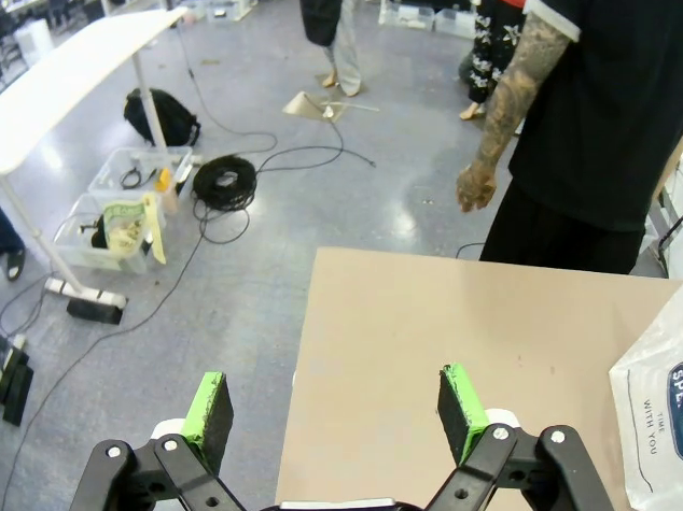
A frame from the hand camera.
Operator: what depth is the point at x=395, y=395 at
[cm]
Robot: 50.1cm
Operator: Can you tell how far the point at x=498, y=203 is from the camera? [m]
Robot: 2.010m
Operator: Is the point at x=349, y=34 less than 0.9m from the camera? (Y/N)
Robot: N
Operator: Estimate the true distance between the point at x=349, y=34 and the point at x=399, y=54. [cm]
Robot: 98.4cm
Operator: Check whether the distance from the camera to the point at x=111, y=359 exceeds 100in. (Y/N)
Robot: N
